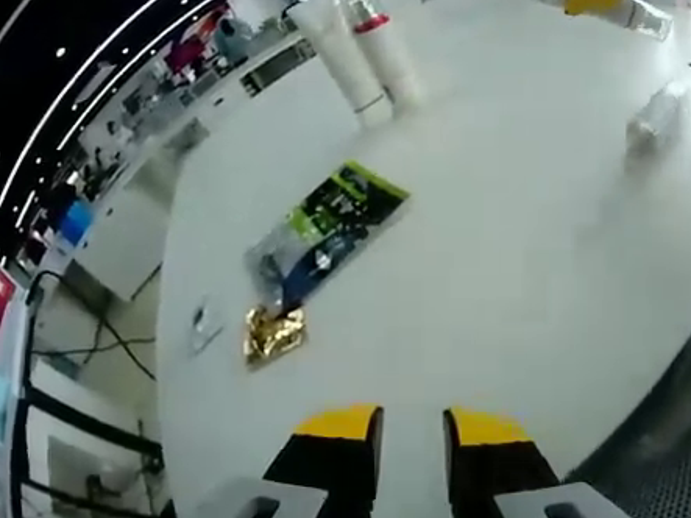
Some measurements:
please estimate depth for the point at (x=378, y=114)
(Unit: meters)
0.380 m.
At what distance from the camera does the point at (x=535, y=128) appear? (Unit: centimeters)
25.2 cm.
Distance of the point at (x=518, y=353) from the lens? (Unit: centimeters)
15.7 cm.
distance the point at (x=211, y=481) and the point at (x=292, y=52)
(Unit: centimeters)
328.3 cm.
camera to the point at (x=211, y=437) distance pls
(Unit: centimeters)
23.7 cm.
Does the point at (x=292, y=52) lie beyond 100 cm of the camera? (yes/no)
Yes.
